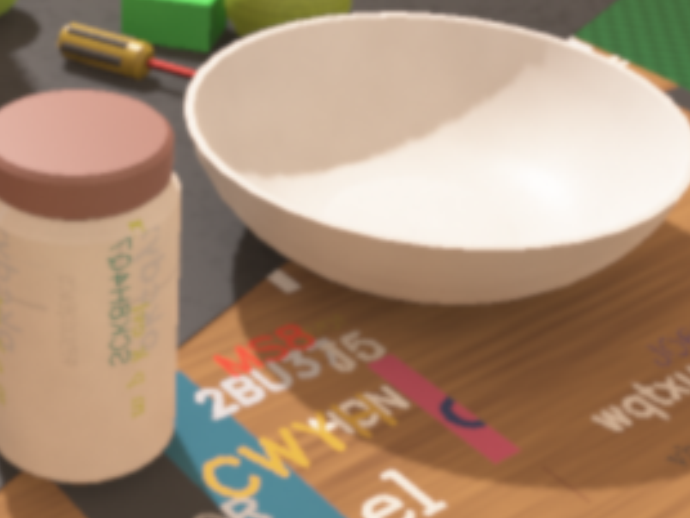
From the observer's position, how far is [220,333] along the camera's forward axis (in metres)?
0.516

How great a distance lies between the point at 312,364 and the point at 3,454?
12.2cm

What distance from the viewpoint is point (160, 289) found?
0.410m

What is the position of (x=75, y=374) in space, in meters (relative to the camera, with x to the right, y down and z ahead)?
(-0.080, 0.035, 0.408)

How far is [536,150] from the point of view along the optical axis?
61.9 centimetres

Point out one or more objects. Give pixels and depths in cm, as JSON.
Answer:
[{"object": "bowl", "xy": [438, 153], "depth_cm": 62.9}, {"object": "jar", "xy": [78, 282], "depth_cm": 39.0}]

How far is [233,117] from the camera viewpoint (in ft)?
1.926

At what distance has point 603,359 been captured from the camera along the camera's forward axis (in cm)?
52.5

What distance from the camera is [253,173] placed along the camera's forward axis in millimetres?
580

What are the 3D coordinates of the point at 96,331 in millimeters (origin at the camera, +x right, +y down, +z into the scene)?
(-72, 21, 401)

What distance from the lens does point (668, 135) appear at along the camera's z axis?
571 millimetres

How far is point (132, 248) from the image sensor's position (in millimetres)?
391
